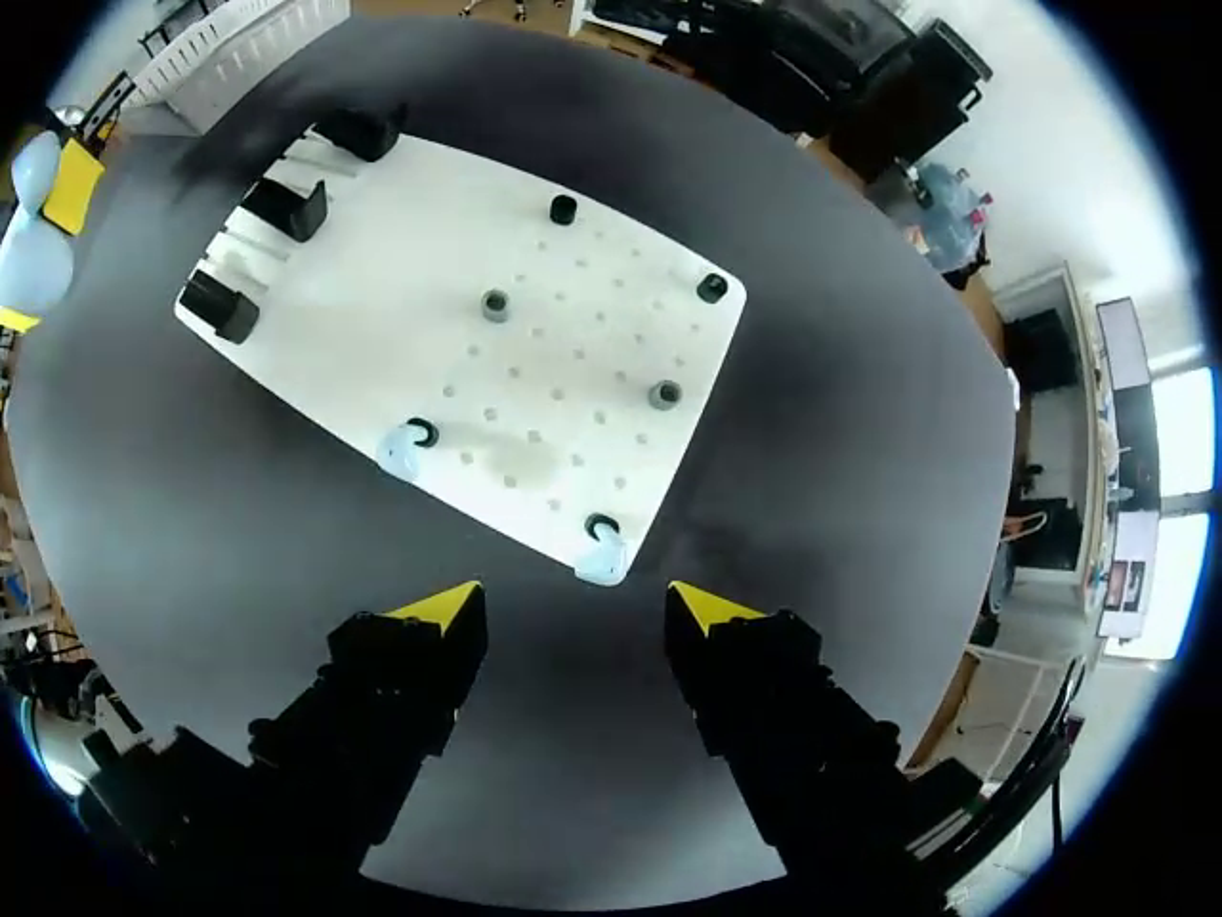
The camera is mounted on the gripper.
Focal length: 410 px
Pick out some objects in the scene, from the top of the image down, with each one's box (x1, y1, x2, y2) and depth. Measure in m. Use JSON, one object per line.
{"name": "white pegboard", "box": [176, 134, 745, 571], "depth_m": 0.170}
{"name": "gray cylindrical peg", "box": [481, 288, 510, 323], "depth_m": 0.158}
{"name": "gray cylindrical peg", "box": [647, 380, 682, 411], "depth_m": 0.171}

